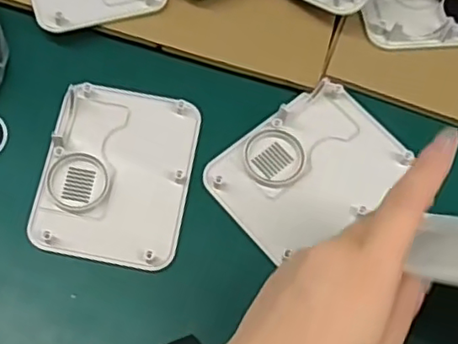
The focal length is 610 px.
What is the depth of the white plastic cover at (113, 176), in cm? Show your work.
Edge pixels: (129, 90), (94, 261)
True size ≈ 11.7 cm
Size in the image = √((129 − 94)² + (261 − 90)²) = 175 px
Depth = focal length × true size / size in the image = 610 × 11.7 / 175 = 40.8 cm
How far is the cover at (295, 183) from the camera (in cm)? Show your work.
Edge pixels: (238, 225), (375, 118)
True size ≈ 11.8 cm
Size in the image = √((375 − 238)² + (225 − 118)²) = 174 px
Depth = focal length × true size / size in the image = 610 × 11.8 / 174 = 41.4 cm
